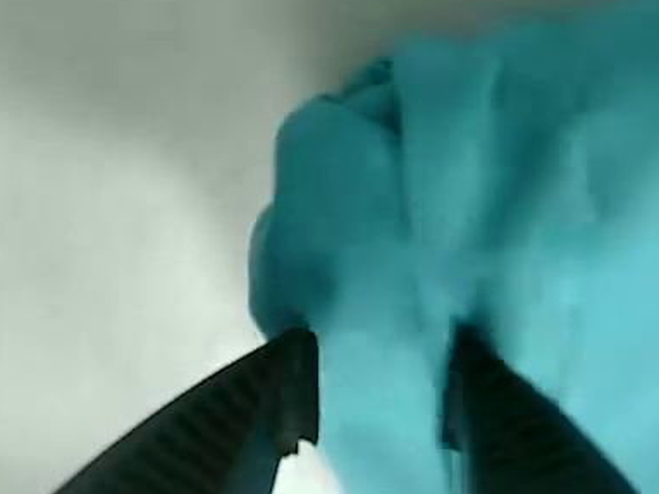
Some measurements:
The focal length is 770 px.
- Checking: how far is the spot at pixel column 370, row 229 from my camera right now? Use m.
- 0.126 m
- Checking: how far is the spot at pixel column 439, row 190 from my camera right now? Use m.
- 0.122 m
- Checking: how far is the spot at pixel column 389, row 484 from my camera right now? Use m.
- 0.153 m
